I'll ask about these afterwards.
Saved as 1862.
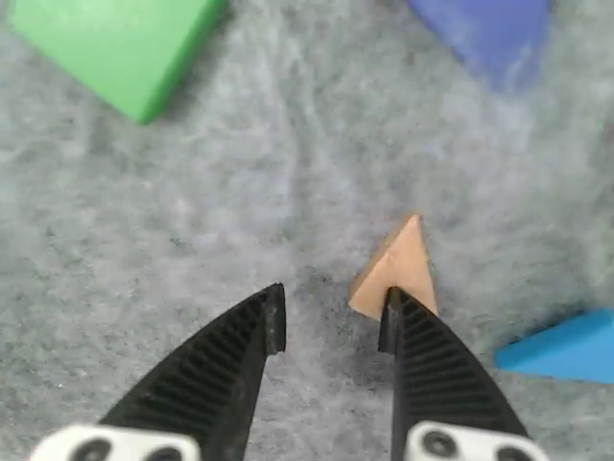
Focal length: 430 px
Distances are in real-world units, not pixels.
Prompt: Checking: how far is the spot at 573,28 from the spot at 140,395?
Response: Approximately 11.7 centimeters

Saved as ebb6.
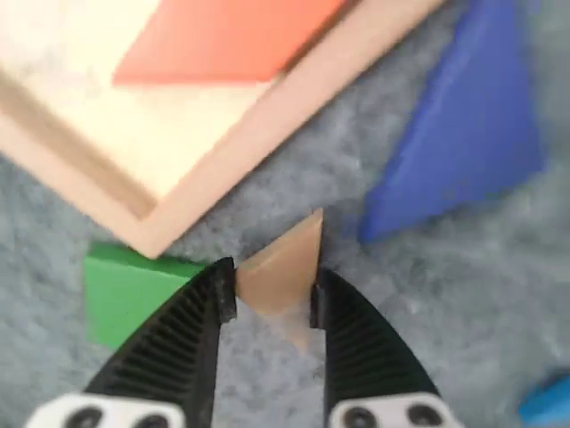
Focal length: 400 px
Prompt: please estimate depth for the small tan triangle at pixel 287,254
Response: Approximately 11.3 centimeters

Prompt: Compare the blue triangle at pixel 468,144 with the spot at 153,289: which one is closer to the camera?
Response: The blue triangle at pixel 468,144

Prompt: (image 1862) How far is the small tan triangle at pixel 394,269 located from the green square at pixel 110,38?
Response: Approximately 8.9 centimeters

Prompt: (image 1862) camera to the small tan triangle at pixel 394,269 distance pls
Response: Approximately 12.0 centimeters

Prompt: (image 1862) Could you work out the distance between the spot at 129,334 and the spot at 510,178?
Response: Approximately 12.2 centimeters

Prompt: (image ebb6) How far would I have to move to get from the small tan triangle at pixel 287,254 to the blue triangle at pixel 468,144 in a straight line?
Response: Approximately 5.4 centimeters

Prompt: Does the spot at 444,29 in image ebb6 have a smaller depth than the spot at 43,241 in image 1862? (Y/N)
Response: Y

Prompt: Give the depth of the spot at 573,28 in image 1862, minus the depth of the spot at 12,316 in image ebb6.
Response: -5.1 centimeters

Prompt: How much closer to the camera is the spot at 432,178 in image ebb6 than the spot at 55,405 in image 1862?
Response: 5.5 centimeters

